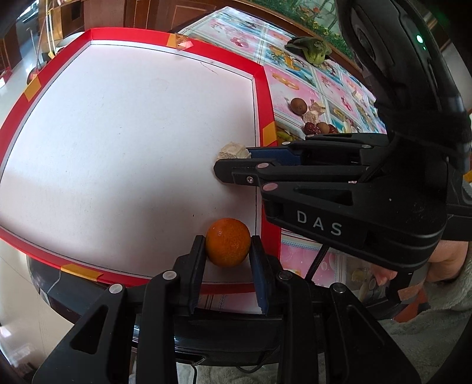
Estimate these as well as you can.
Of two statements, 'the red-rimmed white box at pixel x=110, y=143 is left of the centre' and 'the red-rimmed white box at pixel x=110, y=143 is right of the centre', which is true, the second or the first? The first
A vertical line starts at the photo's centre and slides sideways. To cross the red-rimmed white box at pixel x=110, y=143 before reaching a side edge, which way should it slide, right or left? Left
